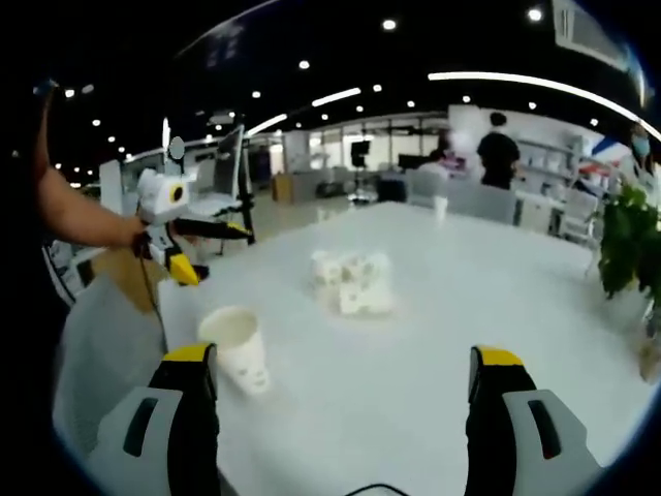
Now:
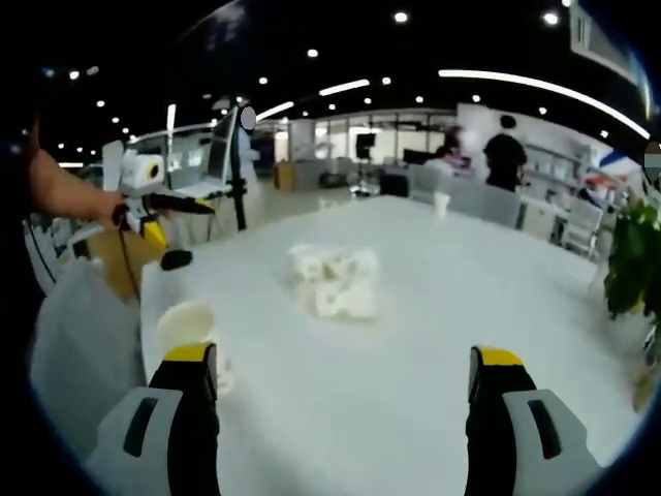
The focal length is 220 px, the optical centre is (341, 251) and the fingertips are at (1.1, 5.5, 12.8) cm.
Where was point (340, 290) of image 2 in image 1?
[361, 289]
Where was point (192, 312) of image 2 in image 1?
[234, 317]
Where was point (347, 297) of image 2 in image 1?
[367, 295]
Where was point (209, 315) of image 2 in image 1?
[252, 319]
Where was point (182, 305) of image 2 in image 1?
[220, 313]
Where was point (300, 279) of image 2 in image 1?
[321, 282]
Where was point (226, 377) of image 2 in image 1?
[264, 376]
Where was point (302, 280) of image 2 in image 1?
[323, 283]
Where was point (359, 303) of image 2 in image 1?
[378, 300]
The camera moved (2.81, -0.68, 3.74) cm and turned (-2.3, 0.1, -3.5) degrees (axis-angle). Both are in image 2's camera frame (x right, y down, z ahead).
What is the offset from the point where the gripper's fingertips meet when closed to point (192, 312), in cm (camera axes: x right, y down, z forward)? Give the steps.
In image 1: (234, 317)
Lens distortion: too large to triangulate
Depth by eye: about 18.3 cm
Right of the camera: about -15.5 cm
Down from the camera: about 6.3 cm
Offset = (right, down, depth) - fingertips = (-15.5, 6.3, 18.3) - (1.1, 5.5, 12.8) = (-16.6, 0.8, 5.5) cm
Would the fingertips close on that exact spot? no
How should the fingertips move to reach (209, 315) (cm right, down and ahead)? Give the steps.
In image 1: (252, 319)
Lens distortion: too large to triangulate
Depth by eye: about 18.3 cm
Right of the camera: about -13.2 cm
Down from the camera: about 6.4 cm
Offset = (right, down, depth) - fingertips = (-13.2, 6.4, 18.3) - (1.1, 5.5, 12.8) = (-14.3, 0.9, 5.5) cm
Would the fingertips close on that exact spot? no
